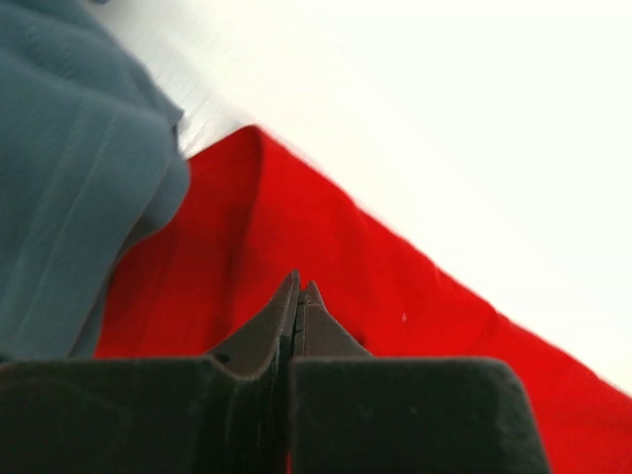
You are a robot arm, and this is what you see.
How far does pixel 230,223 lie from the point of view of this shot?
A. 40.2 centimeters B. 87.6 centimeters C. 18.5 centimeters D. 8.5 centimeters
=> C. 18.5 centimeters
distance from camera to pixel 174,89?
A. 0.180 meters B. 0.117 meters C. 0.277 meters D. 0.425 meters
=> A. 0.180 meters
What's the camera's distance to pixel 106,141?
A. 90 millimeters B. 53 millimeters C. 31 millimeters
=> A. 90 millimeters
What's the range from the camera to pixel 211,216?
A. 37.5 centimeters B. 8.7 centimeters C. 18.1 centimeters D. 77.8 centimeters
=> C. 18.1 centimeters
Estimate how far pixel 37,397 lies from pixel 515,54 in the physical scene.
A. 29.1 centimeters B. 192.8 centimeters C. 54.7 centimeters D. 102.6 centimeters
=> A. 29.1 centimeters
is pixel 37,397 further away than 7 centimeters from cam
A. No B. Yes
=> A. No
